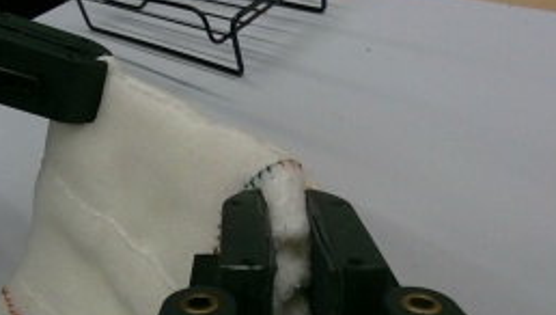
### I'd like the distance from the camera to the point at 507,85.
11.7 inches

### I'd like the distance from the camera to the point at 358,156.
10.4 inches

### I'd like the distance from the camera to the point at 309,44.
14.5 inches

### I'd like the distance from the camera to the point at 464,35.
13.6 inches

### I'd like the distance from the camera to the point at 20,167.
11.7 inches

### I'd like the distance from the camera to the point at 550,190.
9.1 inches

